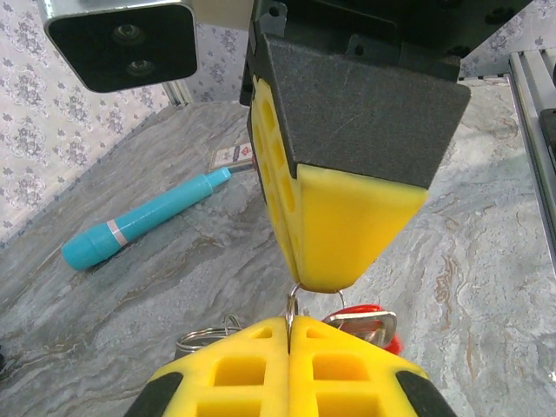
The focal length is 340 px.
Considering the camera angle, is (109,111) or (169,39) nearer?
(169,39)

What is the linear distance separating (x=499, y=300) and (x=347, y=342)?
0.263 m

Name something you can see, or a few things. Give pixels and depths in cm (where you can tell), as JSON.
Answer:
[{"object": "keyring", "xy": [293, 304]}, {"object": "small card", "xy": [230, 156], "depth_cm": 52.1}]

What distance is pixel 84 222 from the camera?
0.522 metres

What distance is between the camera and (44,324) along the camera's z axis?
384 mm

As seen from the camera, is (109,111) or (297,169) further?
(109,111)

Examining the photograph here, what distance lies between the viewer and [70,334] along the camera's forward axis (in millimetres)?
363

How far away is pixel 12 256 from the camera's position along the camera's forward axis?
0.503 meters

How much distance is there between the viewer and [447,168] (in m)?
0.408

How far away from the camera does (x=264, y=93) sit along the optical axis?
0.095 m

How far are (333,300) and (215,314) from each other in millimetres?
116

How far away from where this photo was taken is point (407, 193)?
85mm

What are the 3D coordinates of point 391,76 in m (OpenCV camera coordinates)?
(0.028, -0.034, 0.088)

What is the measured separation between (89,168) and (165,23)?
662 millimetres

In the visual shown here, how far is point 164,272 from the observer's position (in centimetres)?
39.8

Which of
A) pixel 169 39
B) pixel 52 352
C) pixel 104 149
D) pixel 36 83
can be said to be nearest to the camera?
pixel 169 39

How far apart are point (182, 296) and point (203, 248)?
0.067 metres

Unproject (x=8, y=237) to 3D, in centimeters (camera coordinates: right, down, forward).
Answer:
(-44.6, 4.6, 54.9)
